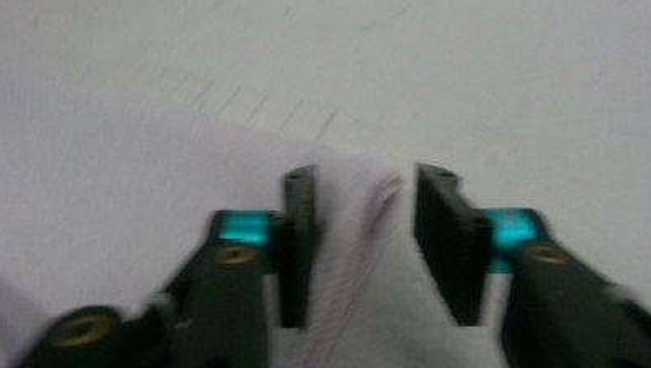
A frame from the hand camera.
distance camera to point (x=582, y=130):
13.7 cm
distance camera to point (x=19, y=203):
17.3 cm
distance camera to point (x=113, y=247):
14.7 cm
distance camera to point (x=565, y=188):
12.4 cm
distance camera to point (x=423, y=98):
16.2 cm
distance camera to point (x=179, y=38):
23.3 cm
